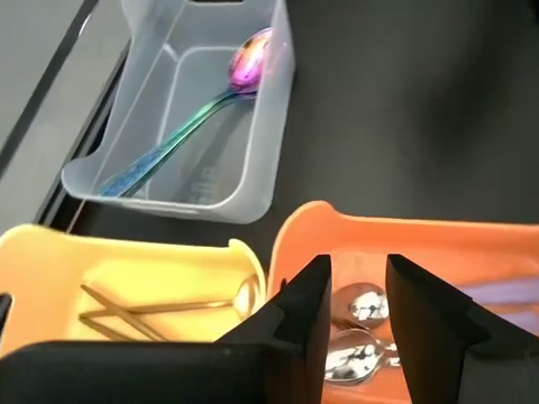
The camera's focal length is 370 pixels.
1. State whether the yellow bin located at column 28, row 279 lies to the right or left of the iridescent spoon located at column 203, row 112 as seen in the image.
Left
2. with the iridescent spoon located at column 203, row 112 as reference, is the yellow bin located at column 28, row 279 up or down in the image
Down
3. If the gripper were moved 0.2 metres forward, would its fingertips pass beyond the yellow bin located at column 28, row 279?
Yes
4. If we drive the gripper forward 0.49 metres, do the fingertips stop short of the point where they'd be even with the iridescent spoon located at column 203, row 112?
No
